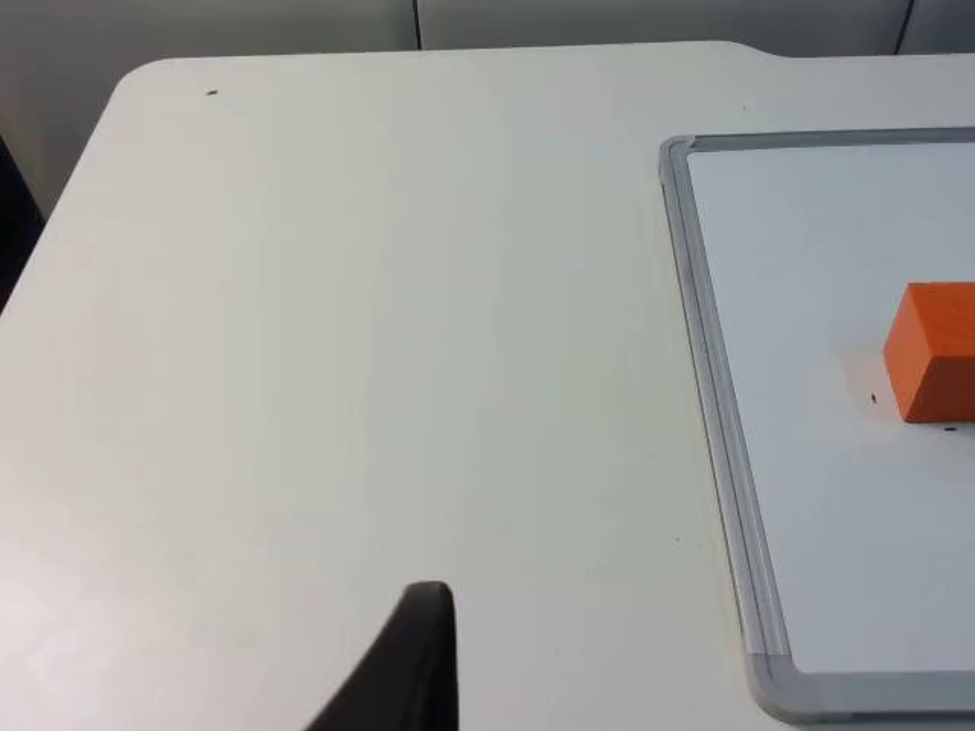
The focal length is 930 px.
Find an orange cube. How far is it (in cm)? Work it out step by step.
Location: (930, 351)
Edges: (929, 284), (929, 421)
Size in the image = 421 - 284 = 137 px
True size ≈ 6.8 cm
Distance from the camera = focal length × true size / size in the image = 930 × 6.8 / 137 = 46.2 cm
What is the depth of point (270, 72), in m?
0.735
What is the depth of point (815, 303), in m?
0.533
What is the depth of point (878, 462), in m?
0.459
